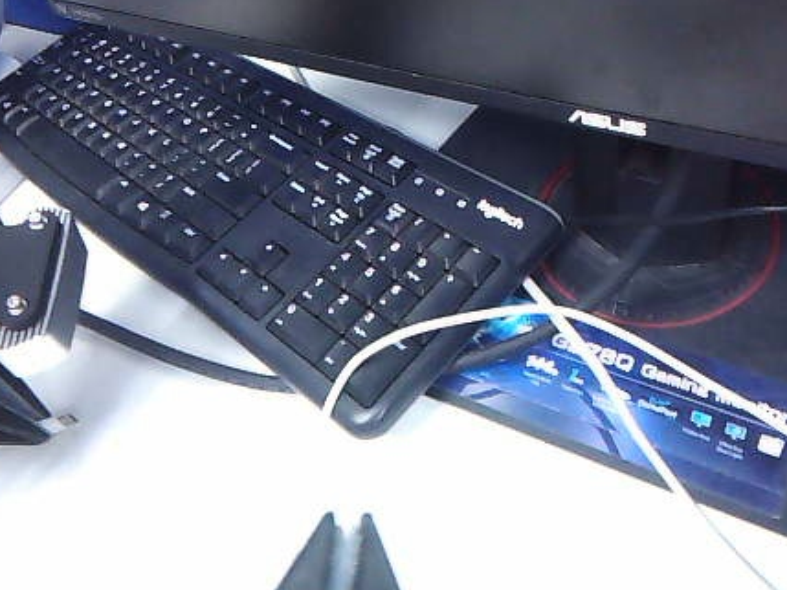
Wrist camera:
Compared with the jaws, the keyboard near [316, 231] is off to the left.
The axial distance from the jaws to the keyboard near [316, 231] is 31 centimeters.
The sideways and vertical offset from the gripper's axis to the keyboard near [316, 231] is 6 centimeters left and 17 centimeters down.
